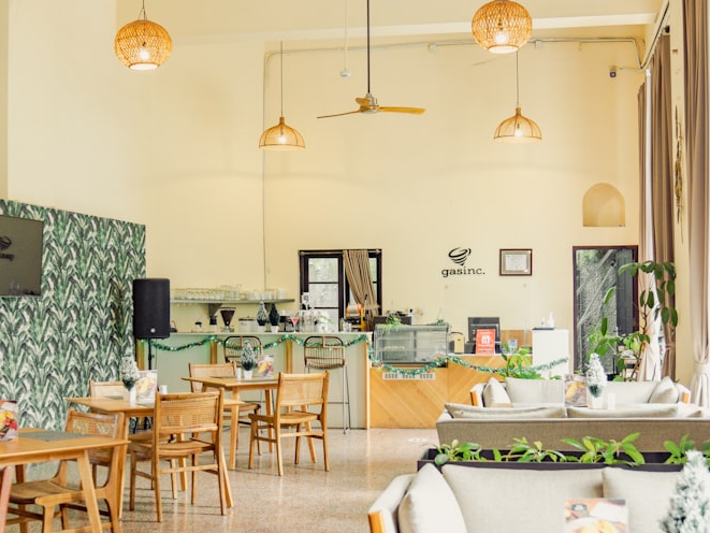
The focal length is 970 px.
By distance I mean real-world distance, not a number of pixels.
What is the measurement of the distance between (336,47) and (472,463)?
12254mm

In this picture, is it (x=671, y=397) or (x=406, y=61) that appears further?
(x=406, y=61)

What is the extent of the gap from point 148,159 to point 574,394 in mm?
7949

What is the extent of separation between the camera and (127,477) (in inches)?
334

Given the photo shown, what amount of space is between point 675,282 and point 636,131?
608cm

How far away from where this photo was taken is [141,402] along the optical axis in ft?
24.3

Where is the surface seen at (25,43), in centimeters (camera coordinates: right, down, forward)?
(-331, -224, 981)

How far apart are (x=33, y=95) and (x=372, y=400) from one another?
5209 mm

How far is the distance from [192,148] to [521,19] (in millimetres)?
7623

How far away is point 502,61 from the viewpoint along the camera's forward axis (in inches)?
612

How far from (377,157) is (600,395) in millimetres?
9259

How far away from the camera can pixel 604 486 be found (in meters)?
4.00

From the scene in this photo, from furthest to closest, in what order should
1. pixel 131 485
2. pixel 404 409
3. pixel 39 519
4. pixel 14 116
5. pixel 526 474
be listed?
pixel 404 409 > pixel 14 116 > pixel 131 485 > pixel 39 519 > pixel 526 474

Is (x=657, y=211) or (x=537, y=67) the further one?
(x=537, y=67)

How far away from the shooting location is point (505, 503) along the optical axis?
13.1 feet

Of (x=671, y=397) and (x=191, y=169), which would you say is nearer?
(x=671, y=397)

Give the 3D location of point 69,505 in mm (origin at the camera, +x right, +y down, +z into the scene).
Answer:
(-1792, 1499, 6037)

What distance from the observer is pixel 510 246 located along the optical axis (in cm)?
1529

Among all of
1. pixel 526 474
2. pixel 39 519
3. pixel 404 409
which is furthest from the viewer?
pixel 404 409

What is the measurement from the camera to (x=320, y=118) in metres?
15.6

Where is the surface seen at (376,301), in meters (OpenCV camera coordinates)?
(0.34, 0.56, 15.60)

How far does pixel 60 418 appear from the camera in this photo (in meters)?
10.2

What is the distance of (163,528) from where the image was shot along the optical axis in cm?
656
